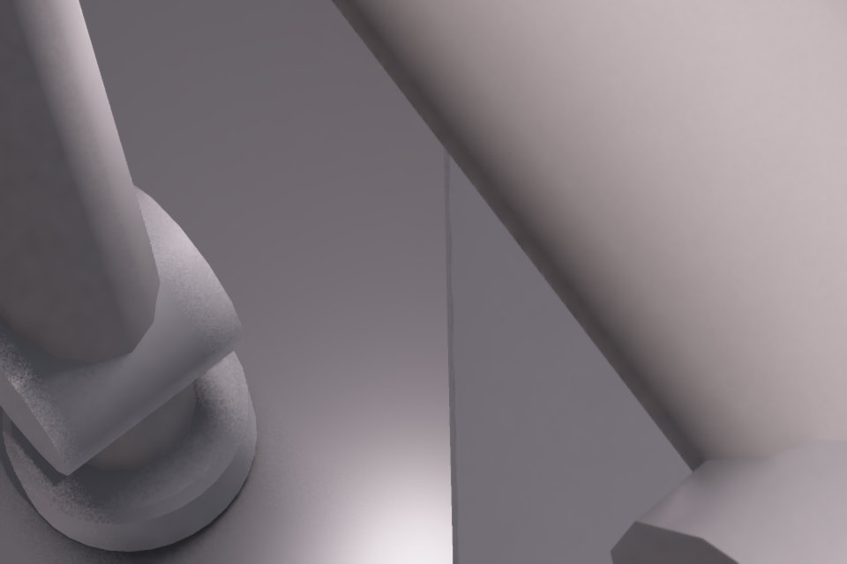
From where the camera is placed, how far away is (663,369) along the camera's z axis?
0.806ft

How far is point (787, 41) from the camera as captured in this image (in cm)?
23.4

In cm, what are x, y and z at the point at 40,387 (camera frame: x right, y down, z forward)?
(-12.9, 3.6, 69.5)

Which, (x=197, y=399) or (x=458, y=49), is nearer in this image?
(x=458, y=49)

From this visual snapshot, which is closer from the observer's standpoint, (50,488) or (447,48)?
(447,48)

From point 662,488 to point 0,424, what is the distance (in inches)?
28.82

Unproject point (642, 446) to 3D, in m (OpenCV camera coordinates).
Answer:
(0.158, 0.119, 1.489)

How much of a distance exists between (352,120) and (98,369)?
0.759 ft

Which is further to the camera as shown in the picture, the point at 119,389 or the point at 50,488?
the point at 50,488

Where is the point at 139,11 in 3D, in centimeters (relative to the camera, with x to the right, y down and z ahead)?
(-12.8, -12.2, 93.0)

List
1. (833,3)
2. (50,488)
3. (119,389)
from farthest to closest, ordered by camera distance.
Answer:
(50,488) → (119,389) → (833,3)

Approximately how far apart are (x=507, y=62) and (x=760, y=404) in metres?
0.049

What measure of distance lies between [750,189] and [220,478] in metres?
0.568

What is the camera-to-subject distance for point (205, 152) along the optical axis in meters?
0.891

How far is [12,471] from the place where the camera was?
0.820m

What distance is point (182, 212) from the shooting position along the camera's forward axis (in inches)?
34.52

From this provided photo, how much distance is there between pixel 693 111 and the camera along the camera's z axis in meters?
0.232

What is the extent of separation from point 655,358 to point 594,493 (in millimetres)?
1239

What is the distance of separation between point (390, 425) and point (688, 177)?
59.6 centimetres

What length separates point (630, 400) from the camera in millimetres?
1508

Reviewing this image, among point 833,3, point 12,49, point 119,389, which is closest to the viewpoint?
point 833,3

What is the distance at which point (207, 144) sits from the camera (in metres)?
0.894

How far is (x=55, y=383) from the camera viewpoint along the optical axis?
698mm
